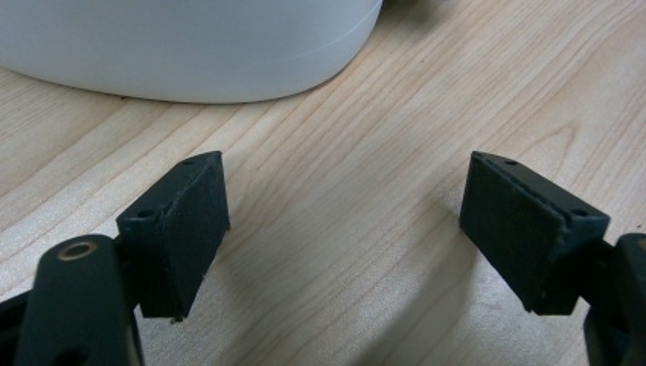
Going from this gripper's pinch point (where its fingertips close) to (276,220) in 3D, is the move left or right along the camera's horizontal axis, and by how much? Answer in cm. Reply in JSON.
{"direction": "left", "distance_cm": 2.4}

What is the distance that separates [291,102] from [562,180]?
0.096m

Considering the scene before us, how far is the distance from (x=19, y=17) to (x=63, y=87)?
32 millimetres

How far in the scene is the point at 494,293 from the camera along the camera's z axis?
93 mm

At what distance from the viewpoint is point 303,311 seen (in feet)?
0.296

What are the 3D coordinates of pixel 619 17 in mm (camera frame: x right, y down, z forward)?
(130, -72, 143)

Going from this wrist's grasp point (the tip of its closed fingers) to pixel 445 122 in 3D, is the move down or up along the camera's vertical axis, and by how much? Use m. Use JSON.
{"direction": "up", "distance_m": 0.028}

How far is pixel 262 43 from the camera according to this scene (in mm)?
94

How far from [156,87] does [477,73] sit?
11.8 centimetres

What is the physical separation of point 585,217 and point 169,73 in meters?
0.111

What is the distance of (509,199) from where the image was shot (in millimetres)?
68

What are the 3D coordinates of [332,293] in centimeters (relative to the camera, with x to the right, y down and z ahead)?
(0.3, 3.1, 9.2)

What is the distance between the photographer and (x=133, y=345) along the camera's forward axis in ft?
0.153

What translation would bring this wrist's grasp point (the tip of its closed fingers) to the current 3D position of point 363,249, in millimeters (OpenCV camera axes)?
(2, 13, -15)

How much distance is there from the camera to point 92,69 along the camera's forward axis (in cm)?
10.6

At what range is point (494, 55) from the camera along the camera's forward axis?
132 mm

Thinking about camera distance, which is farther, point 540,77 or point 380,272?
point 540,77

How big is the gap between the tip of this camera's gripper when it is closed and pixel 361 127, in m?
0.026

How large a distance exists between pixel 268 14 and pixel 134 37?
3.9 centimetres

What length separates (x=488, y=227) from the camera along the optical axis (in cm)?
7.6

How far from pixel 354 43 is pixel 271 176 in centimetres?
5.4

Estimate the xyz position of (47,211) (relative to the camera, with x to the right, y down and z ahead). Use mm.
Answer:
(-85, 9, 101)

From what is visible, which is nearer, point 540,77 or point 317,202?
point 317,202

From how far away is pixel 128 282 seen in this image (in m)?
0.063
